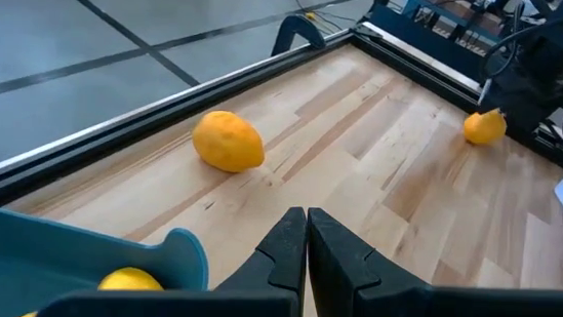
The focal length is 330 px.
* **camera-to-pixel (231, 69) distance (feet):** 7.2
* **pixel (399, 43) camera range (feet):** 2.6
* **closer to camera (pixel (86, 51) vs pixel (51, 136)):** pixel (51, 136)
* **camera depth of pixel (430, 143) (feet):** 1.7
